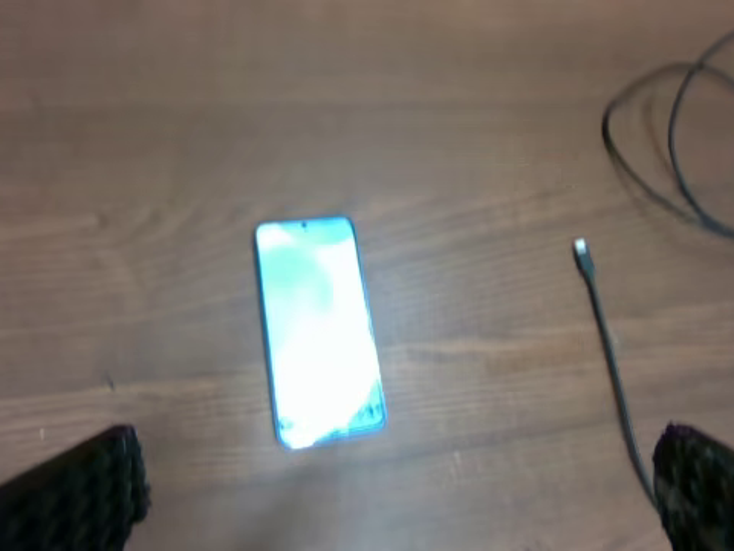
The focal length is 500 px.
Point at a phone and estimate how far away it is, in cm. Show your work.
Position in the image: (323, 358)
Edge pixels: (302, 220), (333, 438)
Apparent size = √((333 - 302)² + (438 - 220)²) = 220 px
Real size ≈ 15.9 cm
Distance = focal length × real size / apparent size = 500 × 15.9 / 220 = 36.1 cm
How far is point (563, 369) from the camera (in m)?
0.400
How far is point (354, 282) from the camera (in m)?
0.370
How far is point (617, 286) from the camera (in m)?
0.433
